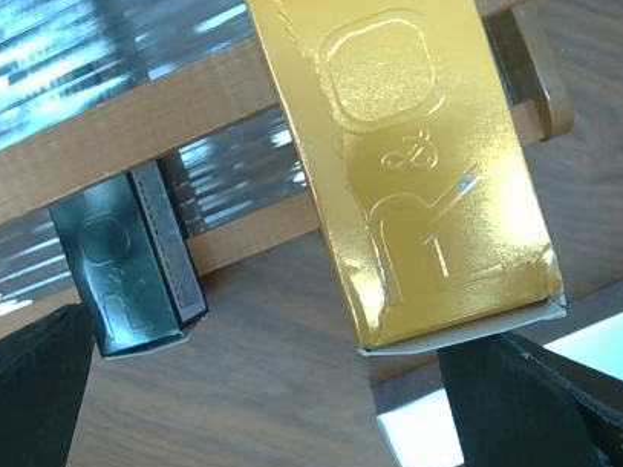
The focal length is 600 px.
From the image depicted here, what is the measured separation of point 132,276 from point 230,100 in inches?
4.58

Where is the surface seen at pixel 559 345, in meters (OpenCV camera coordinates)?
(0.112, 0.051, 0.279)

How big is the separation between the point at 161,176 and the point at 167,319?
7.8 centimetres

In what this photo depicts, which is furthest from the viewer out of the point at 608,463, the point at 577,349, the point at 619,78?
the point at 619,78

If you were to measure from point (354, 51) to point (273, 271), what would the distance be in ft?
0.73

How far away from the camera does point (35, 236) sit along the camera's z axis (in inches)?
12.69

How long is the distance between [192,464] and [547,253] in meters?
0.28

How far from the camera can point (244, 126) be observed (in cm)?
31.3

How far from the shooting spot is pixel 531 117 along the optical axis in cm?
28.8

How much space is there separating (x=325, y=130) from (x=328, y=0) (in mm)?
24

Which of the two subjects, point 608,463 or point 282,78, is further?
point 282,78

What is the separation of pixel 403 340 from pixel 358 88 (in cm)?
4.7

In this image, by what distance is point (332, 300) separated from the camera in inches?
12.76

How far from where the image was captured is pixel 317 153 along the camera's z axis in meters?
0.11

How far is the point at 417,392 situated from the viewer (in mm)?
289

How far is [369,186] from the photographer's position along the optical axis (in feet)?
0.37

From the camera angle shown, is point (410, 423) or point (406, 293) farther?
point (410, 423)

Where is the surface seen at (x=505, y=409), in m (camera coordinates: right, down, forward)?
(0.034, 0.031, 0.109)

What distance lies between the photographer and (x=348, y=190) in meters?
0.11

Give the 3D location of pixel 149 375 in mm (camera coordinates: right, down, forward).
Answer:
(-91, 80, 331)

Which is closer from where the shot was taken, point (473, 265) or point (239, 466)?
point (473, 265)

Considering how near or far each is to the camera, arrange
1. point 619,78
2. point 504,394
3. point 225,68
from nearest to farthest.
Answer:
point 504,394 → point 225,68 → point 619,78

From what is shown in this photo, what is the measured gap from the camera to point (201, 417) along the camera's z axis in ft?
1.09
